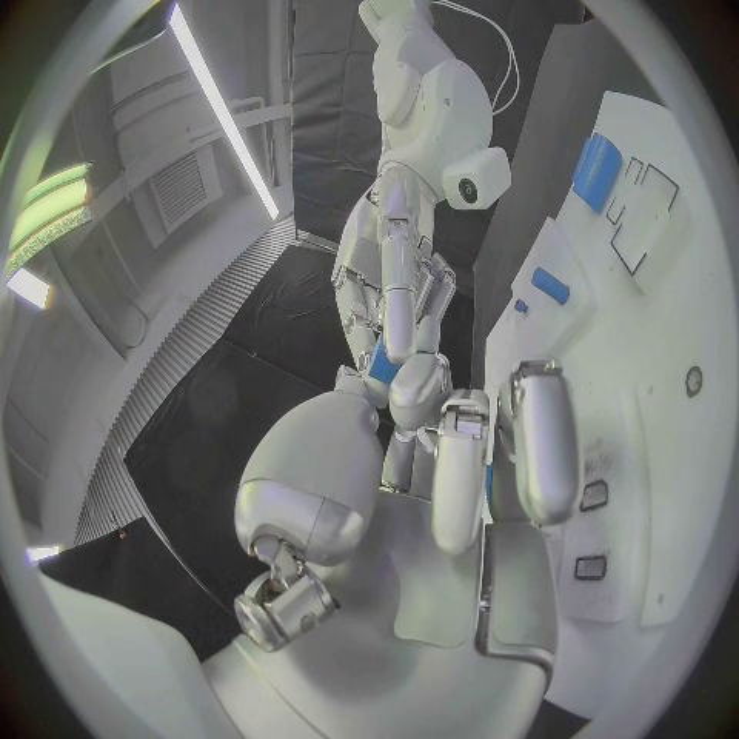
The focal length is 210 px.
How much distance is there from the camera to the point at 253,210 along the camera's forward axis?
5.402 ft

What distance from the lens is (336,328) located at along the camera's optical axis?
981 mm

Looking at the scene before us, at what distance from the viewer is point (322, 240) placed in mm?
1343

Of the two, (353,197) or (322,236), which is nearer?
(353,197)

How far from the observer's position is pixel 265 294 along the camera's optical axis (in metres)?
1.093

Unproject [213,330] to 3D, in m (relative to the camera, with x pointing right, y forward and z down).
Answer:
(-0.926, 0.989, -0.190)

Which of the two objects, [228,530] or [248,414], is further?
[248,414]

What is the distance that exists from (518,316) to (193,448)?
3.666ft

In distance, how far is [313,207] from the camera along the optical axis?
43.24 inches

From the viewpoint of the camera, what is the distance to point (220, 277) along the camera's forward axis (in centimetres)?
119.9

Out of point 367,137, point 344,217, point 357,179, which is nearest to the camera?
point 367,137

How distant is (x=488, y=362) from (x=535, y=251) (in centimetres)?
18.4

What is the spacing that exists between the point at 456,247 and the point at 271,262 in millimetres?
1197

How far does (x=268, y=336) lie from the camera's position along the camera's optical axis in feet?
3.139

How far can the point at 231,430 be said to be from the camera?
73.0cm

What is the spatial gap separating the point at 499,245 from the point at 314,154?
3.204 ft

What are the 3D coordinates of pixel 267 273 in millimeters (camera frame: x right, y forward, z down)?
(-681, 1183, -505)

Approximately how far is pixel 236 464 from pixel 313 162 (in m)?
1.214

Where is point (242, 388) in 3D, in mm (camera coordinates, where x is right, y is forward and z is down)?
(-584, 823, 63)

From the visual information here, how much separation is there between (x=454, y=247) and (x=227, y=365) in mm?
1368

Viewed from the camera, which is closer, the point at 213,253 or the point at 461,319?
the point at 461,319

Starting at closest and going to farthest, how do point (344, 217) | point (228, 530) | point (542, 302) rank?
point (542, 302) → point (228, 530) → point (344, 217)

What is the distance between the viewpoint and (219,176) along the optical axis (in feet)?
4.425
